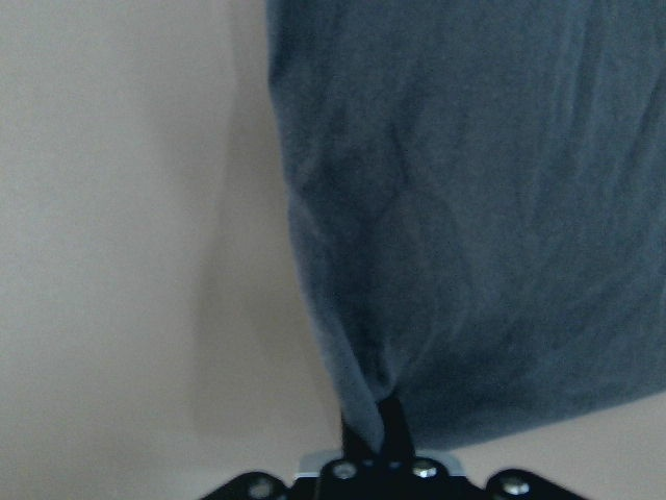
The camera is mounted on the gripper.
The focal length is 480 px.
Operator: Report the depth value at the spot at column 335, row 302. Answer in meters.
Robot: The camera is 0.157 meters from the spot at column 335, row 302.
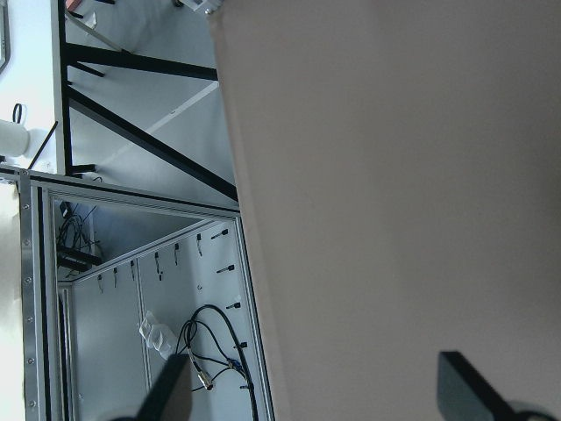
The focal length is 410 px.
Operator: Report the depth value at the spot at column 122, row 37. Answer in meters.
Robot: The camera is 2.003 meters from the spot at column 122, row 37.
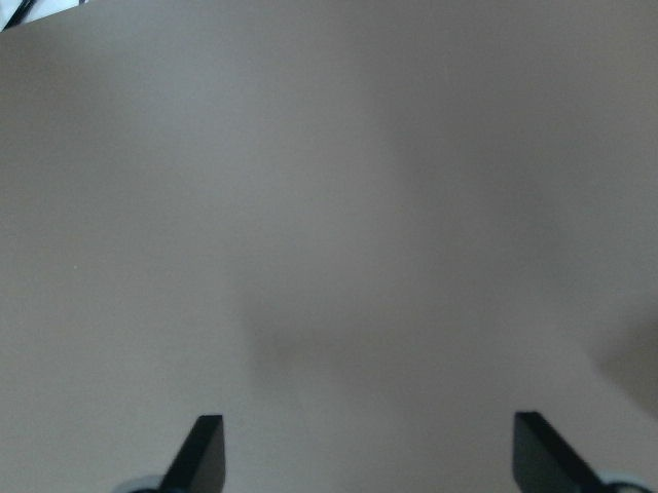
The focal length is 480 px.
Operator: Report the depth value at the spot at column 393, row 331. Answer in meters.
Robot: The camera is 0.218 meters from the spot at column 393, row 331.
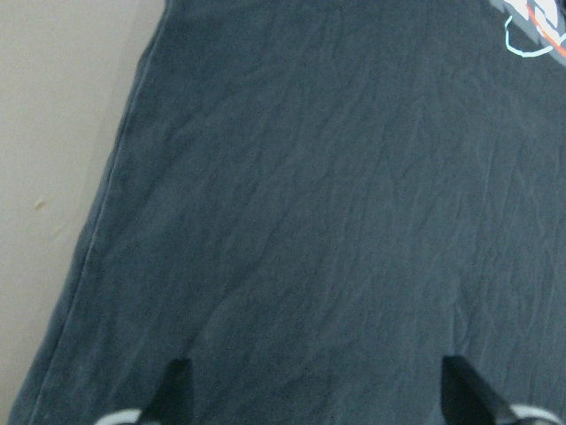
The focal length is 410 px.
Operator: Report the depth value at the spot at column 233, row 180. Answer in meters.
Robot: The camera is 0.226 meters from the spot at column 233, row 180.
